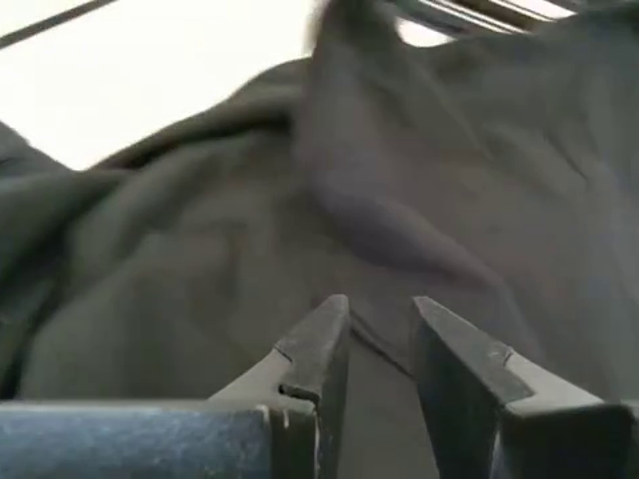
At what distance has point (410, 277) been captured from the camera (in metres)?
0.20

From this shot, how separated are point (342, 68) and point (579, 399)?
0.695ft

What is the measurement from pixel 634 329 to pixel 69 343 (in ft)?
0.77

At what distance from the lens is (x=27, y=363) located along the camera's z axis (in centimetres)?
15.7

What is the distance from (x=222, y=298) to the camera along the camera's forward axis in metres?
0.18

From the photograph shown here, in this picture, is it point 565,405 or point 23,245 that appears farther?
point 23,245

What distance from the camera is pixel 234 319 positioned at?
0.18 meters

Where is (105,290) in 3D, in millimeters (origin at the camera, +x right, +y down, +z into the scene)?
(-84, 20, 172)

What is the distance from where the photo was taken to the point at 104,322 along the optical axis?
16.4 cm

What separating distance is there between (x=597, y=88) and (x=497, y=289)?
0.18m

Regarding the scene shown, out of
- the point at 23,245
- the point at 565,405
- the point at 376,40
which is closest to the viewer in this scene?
the point at 565,405

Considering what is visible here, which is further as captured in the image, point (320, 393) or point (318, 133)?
point (318, 133)

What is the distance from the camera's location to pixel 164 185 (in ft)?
0.66

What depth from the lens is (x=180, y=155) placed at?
21.5 cm

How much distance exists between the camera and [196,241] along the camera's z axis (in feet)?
0.63

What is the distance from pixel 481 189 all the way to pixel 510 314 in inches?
2.78

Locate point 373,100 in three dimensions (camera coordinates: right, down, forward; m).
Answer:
(0.029, -0.075, 0.233)
